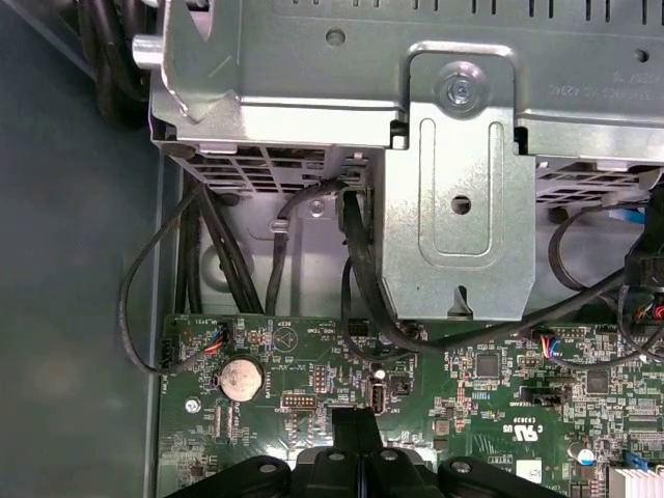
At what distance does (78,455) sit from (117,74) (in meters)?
0.12

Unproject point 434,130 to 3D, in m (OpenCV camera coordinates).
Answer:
(0.033, -0.038, 0.129)

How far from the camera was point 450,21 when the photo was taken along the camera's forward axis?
13.0 centimetres

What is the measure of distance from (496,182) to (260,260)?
13.2cm

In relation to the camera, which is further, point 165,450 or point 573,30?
point 165,450

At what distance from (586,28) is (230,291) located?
7.36 inches

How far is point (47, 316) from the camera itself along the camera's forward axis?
11.7 cm

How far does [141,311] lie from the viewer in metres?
0.18

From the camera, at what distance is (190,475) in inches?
7.84

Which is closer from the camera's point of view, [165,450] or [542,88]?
[542,88]

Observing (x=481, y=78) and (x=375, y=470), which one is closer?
(x=375, y=470)

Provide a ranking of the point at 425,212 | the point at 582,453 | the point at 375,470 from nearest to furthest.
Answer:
the point at 375,470, the point at 425,212, the point at 582,453

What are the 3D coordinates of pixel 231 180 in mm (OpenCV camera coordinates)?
(-44, -33, 185)

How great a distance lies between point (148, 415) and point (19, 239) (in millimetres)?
120

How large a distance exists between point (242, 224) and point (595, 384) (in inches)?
7.94

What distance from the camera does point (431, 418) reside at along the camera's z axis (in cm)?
20.5

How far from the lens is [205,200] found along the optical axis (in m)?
0.21

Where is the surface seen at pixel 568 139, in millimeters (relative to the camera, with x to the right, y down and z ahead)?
(77, -37, 132)

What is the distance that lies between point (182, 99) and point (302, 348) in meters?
0.15

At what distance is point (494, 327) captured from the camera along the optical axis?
0.660ft

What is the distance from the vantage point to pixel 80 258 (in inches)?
5.24

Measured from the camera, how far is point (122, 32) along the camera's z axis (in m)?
0.11

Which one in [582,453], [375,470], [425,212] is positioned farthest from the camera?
[582,453]
